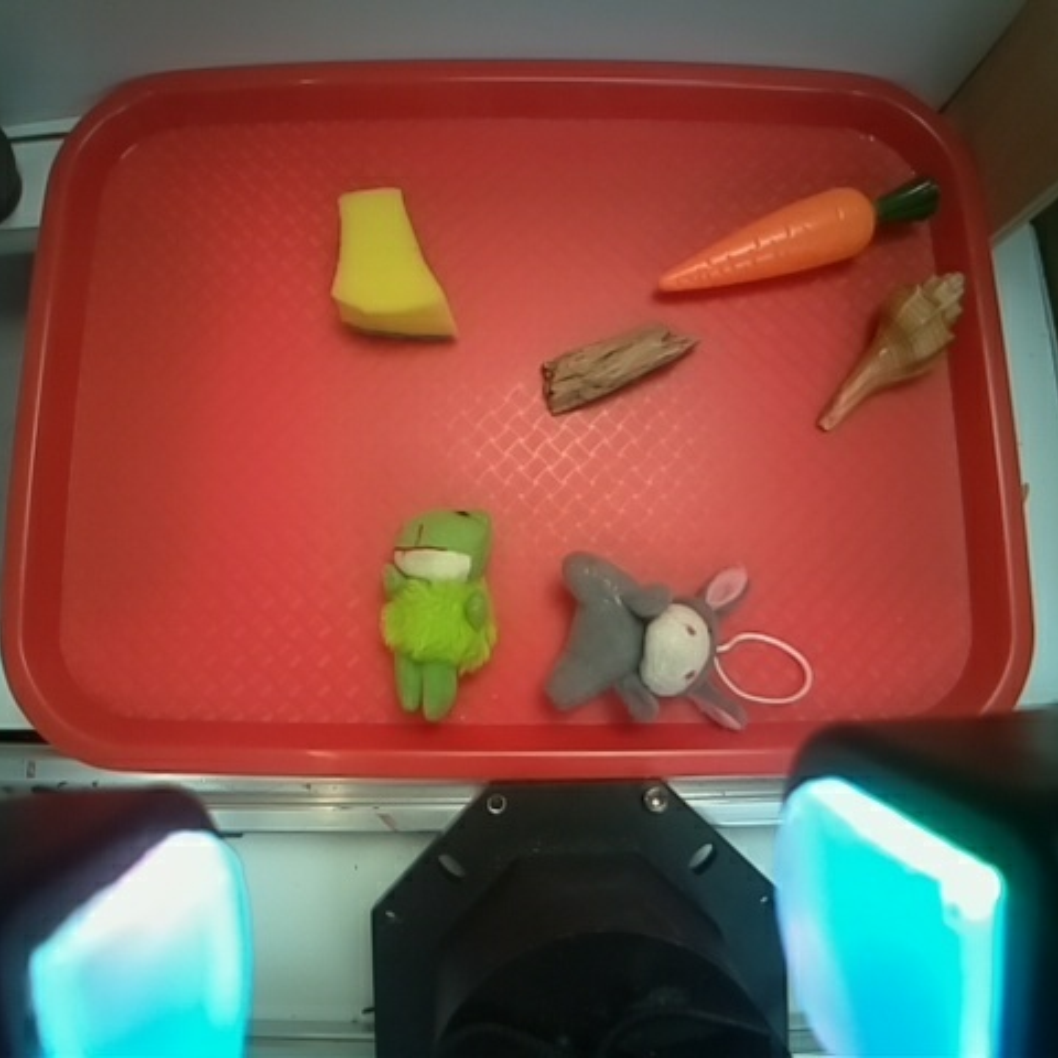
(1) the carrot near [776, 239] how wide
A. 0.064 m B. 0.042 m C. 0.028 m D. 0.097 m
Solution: C. 0.028 m
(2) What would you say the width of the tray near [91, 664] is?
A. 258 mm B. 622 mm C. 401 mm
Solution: C. 401 mm
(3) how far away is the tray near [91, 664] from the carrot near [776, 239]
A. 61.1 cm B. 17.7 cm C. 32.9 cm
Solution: C. 32.9 cm
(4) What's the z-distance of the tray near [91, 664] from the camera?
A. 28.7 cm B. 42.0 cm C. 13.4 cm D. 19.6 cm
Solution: A. 28.7 cm
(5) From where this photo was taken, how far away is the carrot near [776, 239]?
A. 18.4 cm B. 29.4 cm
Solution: B. 29.4 cm
